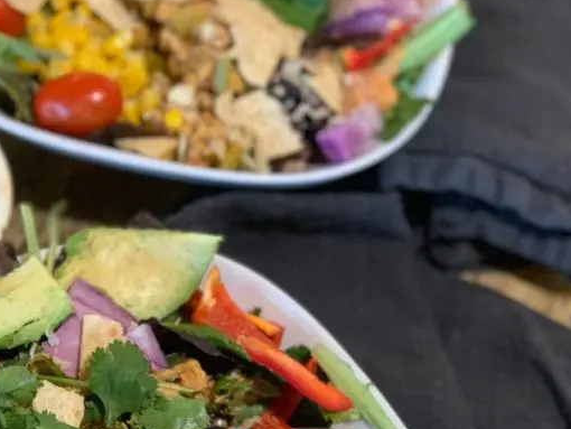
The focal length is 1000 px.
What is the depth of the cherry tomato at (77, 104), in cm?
41.6
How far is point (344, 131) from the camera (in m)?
0.442
